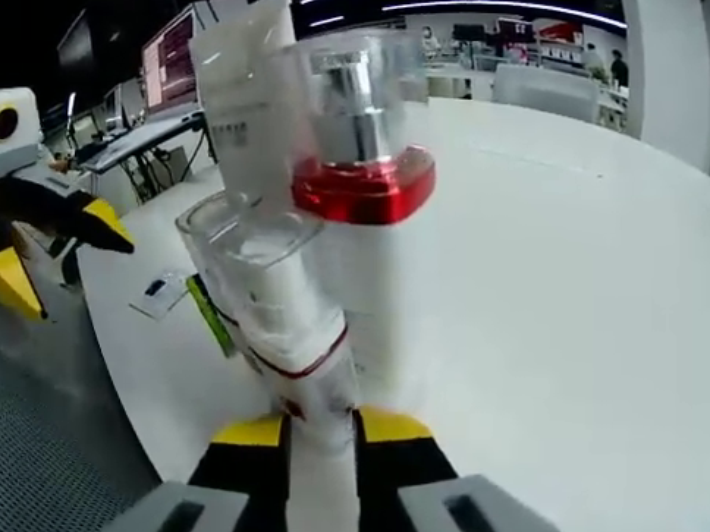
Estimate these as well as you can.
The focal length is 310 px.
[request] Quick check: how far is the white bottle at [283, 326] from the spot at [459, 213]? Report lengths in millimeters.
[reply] 271 mm.
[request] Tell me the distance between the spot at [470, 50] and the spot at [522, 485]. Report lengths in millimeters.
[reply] 5310 mm.
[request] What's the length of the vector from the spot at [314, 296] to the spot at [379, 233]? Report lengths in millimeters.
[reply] 24 mm.
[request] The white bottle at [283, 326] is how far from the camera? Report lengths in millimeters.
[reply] 79 mm.
